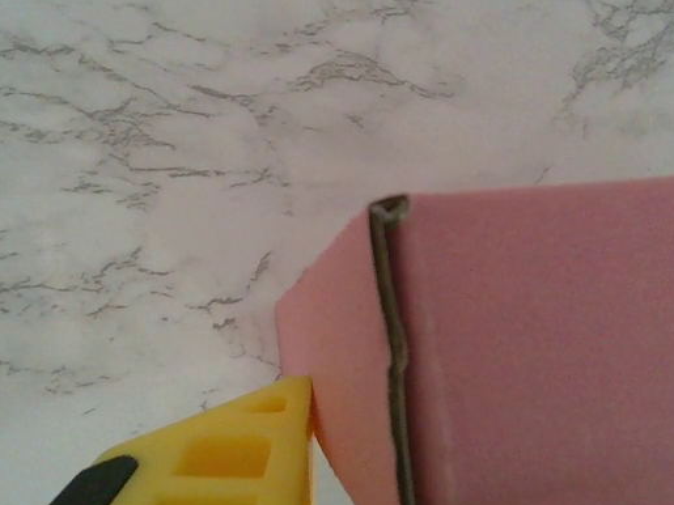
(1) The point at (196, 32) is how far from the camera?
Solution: 171 millimetres.
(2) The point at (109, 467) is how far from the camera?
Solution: 62 millimetres.
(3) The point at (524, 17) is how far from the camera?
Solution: 228 millimetres.
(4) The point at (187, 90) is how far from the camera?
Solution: 166 millimetres.
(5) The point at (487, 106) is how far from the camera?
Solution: 210 millimetres.
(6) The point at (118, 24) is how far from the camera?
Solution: 162 millimetres.
